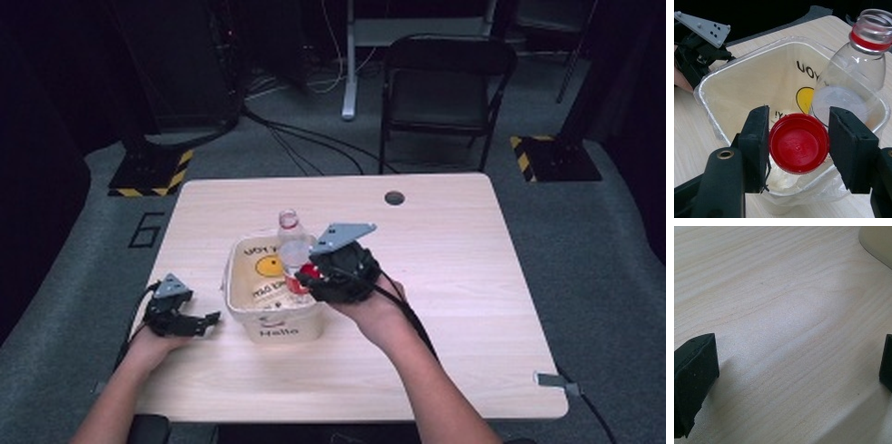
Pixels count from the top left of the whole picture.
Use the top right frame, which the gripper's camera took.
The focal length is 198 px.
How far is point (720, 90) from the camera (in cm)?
23.7
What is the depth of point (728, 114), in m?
0.27
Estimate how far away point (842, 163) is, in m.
0.08
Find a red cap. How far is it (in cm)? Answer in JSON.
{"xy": [798, 143], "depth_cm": 10.0}
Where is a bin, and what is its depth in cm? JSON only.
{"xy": [726, 85], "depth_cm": 24.1}
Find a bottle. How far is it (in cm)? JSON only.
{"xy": [857, 72], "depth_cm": 15.8}
